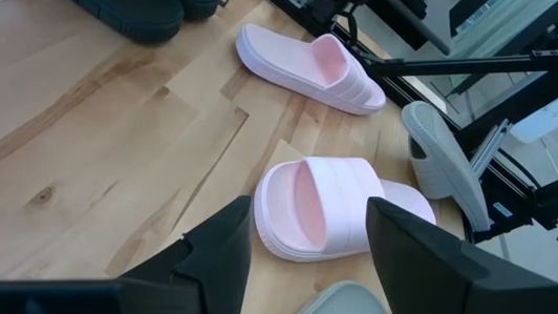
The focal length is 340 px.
From where the picture was taken, the spot at (4, 248) is about twenty centimetres away.
Taking depth into account, the spot at (48, 47) and the spot at (4, 248) are eighteen centimetres apart.
In camera coordinates, the spot at (318, 95) has a depth of forty-seven centimetres.
Checking the spot at (298, 21) against the spot at (527, 11), the farther from the camera turns out to be the spot at (527, 11).
